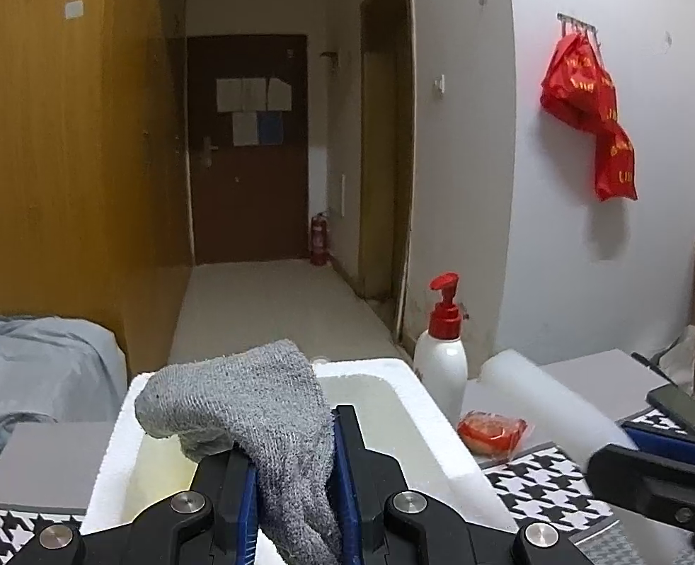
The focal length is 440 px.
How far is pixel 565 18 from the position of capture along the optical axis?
3.958 feet

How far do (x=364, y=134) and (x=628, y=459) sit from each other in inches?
109.51

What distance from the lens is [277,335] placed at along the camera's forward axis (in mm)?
2442

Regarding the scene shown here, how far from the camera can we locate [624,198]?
148.6 centimetres

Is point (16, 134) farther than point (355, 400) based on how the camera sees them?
Yes

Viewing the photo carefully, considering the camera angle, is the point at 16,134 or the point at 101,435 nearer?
the point at 101,435

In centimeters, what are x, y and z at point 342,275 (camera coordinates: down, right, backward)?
(-5.9, -3.6, -350.4)

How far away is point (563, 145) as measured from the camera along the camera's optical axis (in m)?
1.34

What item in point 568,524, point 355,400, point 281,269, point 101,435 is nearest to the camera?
point 355,400

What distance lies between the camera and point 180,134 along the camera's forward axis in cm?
295.4

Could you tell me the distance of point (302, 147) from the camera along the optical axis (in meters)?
3.67

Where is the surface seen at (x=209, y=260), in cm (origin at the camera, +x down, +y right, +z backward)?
(-20.5, -122.4, -374.3)

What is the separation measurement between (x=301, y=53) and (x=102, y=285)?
3002 mm

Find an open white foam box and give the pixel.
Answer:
[441, 435]

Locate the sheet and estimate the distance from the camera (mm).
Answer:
(548, 394), 139 mm

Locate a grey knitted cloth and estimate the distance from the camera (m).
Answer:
(265, 415), 0.099 m

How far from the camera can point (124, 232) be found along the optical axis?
1344mm

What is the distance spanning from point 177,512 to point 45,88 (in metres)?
1.38

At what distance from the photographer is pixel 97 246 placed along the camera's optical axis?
1.16 metres

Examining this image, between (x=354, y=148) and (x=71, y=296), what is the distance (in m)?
2.19
